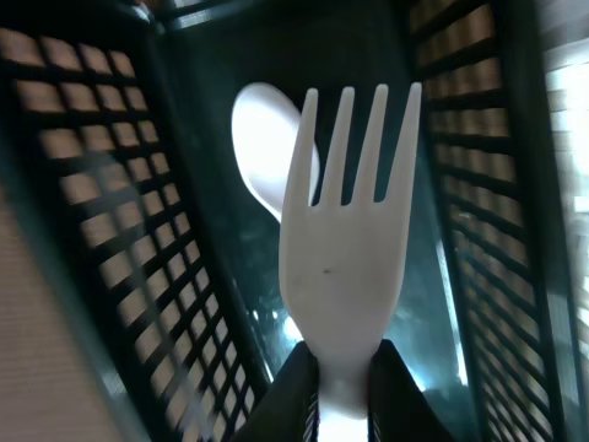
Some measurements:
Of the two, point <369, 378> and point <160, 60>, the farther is point <160, 60>.
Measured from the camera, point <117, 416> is 113mm away.
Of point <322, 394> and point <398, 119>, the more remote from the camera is point <398, 119>.
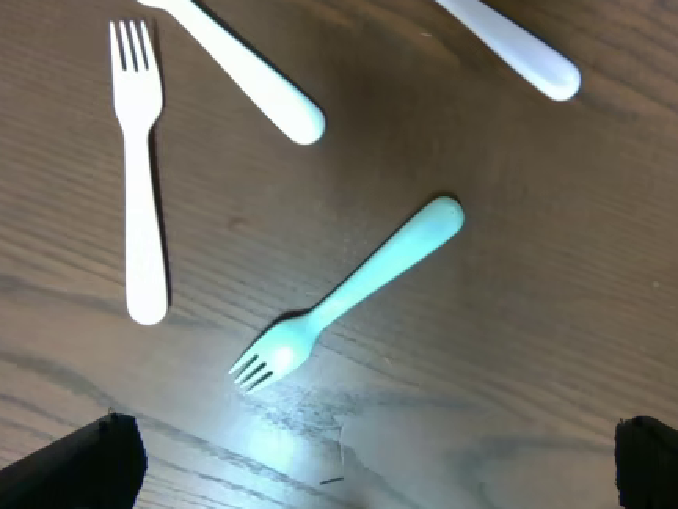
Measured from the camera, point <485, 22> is 278mm away.
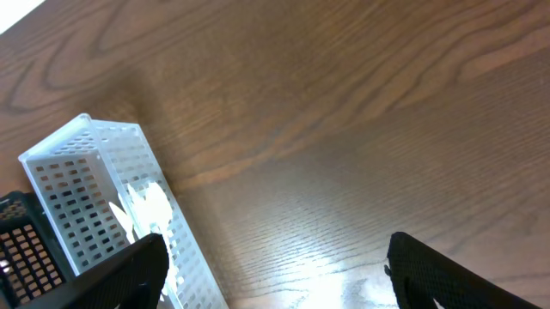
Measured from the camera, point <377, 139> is 320mm away.
